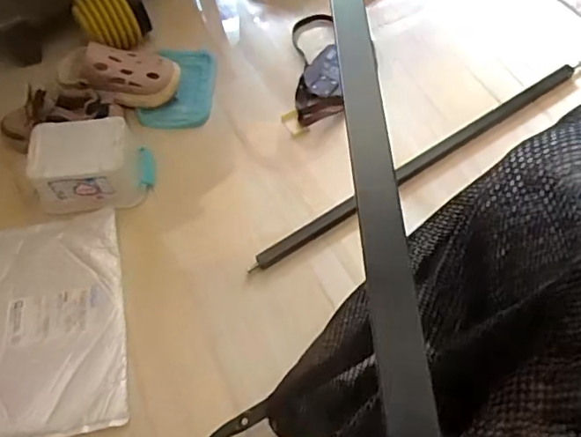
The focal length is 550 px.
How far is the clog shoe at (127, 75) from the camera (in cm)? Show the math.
Edges: (58, 66), (178, 86)
True size parallel to the image plane ~ 21.5 cm
Size in pixels = sqrt((178 - 58)**2 + (86 - 66)**2) = 122 px
Depth = focal length * true size / size in pixels = 550 * 21.5 / 122 = 96.9 cm
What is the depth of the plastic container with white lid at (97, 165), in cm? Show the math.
Edges: (26, 165), (154, 165)
True size parallel to the image plane ~ 20.3 cm
Size in pixels = 154 - 26 = 128 px
Depth = focal length * true size / size in pixels = 550 * 20.3 / 128 = 87.2 cm
